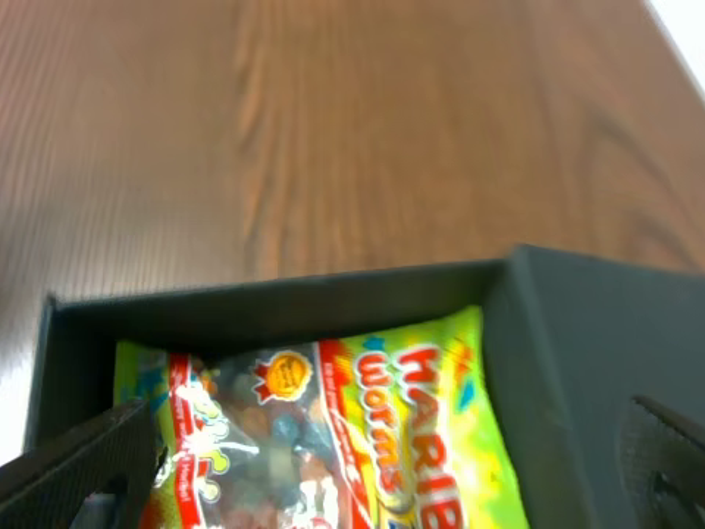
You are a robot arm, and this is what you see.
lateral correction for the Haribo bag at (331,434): Left.
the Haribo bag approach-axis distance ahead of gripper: 0.091 m.
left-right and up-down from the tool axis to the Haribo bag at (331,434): Left by 0.023 m; down by 0.088 m.
